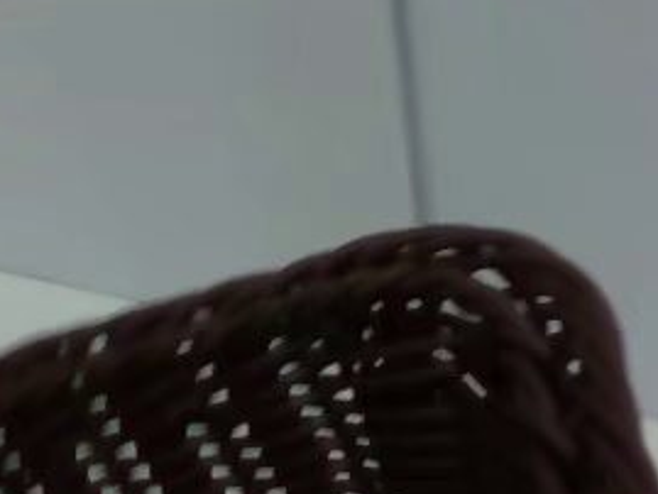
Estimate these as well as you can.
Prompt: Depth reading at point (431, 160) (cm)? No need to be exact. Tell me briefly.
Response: 48 centimeters from the camera.

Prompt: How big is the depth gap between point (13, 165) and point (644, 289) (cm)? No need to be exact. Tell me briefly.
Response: Around 10 centimeters deeper.

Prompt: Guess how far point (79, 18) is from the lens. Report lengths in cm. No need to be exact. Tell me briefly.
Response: About 51 centimeters.

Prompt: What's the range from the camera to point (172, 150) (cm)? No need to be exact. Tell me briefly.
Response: It's about 53 centimeters away.

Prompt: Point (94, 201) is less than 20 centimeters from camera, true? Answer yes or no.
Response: no

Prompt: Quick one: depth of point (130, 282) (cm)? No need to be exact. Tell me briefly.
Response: Maybe 59 centimeters.

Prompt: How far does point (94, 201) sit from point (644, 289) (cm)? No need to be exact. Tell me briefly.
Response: About 21 centimeters apart.

